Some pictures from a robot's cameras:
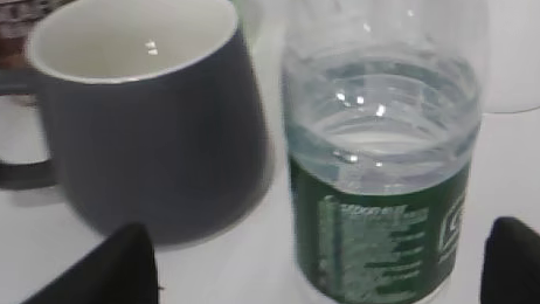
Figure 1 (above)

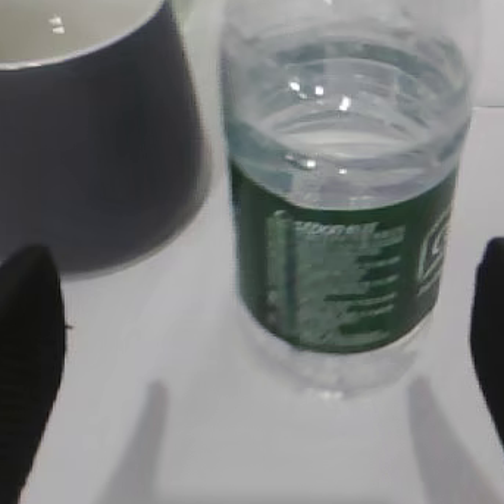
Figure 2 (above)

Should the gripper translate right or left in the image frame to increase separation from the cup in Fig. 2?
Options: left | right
right

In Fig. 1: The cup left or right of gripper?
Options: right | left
left

